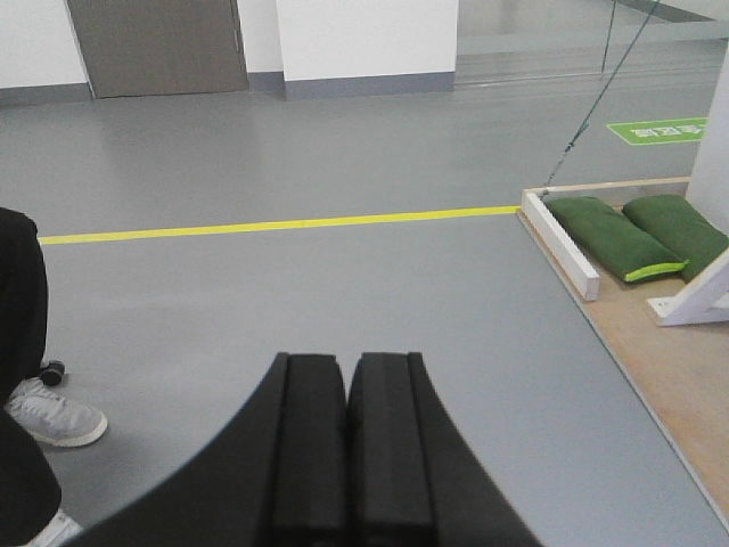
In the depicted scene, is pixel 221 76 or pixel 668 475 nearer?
pixel 668 475

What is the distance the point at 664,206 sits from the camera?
5.732ft

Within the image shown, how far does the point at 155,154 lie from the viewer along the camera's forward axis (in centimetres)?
262.2

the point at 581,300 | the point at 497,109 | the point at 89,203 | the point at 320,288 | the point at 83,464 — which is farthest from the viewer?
the point at 497,109

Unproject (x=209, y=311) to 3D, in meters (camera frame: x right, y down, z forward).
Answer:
(-0.400, 0.183, 1.586)

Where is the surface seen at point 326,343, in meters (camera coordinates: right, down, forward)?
(-0.062, 0.249, 1.444)

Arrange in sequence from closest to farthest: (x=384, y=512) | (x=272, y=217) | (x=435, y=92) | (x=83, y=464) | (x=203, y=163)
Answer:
(x=384, y=512) < (x=83, y=464) < (x=272, y=217) < (x=203, y=163) < (x=435, y=92)

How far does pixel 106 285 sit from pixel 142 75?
6.643 feet

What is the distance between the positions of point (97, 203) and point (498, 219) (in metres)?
1.53

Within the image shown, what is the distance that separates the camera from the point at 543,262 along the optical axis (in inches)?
66.81

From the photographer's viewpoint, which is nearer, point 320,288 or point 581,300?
point 581,300

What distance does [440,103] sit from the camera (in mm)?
3023

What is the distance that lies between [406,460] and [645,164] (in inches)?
98.17

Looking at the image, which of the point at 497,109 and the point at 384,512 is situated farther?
the point at 497,109

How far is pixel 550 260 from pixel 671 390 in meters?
0.55

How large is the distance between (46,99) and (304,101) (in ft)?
5.18

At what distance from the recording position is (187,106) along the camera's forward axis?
320.7 cm

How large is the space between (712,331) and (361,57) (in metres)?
2.28

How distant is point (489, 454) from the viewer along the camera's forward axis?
3.717ft

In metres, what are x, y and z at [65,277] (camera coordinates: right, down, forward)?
(-0.900, 0.096, 1.780)

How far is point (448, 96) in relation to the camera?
3.11 m

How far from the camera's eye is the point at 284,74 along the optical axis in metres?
3.13

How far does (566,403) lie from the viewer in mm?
1234
